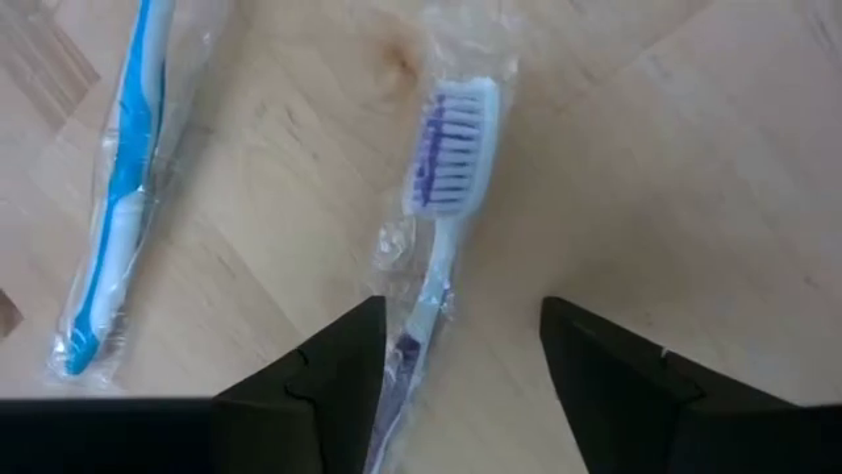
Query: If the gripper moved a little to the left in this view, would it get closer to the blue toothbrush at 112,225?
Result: Yes
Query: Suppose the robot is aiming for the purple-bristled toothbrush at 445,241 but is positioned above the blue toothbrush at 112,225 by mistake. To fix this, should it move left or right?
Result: Right
